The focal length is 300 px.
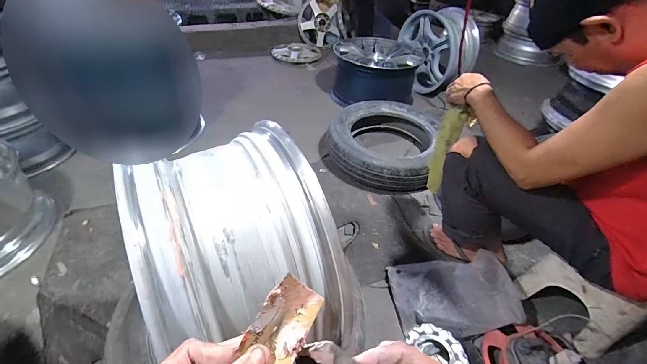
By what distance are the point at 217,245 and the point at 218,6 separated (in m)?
2.432

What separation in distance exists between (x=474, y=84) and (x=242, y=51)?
181.9 centimetres

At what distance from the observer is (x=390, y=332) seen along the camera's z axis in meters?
0.804

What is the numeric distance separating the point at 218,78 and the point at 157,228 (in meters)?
1.766

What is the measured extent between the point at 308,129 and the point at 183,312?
117.2cm

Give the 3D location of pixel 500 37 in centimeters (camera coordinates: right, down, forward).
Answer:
(128.5, -105.1, 220.3)

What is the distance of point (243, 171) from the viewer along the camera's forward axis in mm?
450

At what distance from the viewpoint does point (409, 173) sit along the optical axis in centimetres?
110.0

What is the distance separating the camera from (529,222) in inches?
27.76

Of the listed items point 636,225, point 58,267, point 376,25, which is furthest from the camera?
point 376,25

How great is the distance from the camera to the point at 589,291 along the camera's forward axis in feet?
2.319

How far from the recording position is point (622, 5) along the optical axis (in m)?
0.485

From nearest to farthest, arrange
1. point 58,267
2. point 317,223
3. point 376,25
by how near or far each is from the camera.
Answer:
point 317,223 → point 58,267 → point 376,25

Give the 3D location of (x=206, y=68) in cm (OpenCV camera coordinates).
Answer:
(-77.1, -74.4, 199.9)

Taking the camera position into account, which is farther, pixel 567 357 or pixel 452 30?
pixel 452 30

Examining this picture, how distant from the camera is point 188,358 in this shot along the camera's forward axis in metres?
0.218

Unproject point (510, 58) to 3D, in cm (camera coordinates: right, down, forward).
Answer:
(129.5, -85.8, 211.0)

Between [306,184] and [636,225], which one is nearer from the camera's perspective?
[306,184]

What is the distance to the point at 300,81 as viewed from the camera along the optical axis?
189.8 centimetres

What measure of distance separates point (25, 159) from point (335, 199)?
48.43 inches

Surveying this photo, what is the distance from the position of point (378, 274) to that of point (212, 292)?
25.21 inches

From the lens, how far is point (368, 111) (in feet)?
4.526
